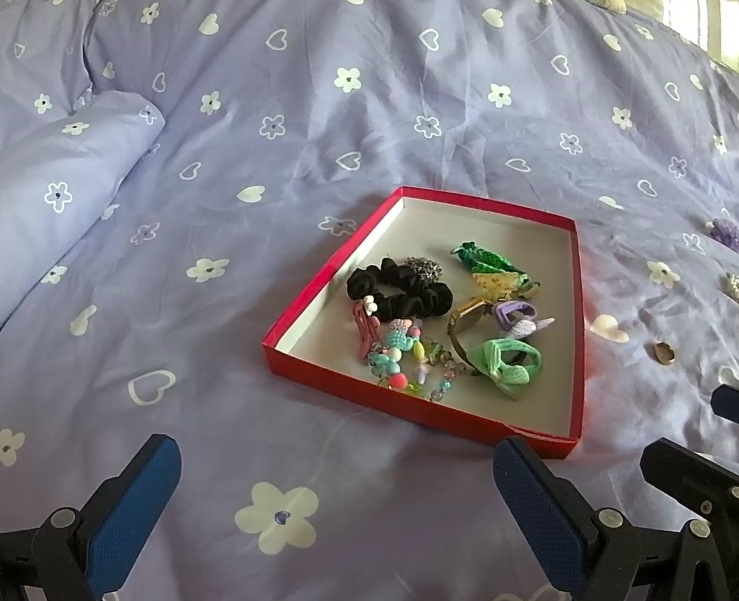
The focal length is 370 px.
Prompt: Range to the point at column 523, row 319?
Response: approx. 24.4 cm

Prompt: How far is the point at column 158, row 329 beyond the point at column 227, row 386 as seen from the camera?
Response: approx. 4.5 cm

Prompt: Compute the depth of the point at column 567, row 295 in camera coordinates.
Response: approx. 30.7 cm

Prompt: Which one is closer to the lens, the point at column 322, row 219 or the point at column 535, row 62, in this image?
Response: the point at column 322, row 219

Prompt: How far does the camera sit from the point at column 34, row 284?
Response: approx. 32.4 cm

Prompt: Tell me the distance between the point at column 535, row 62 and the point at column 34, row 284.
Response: approx. 81.1 cm

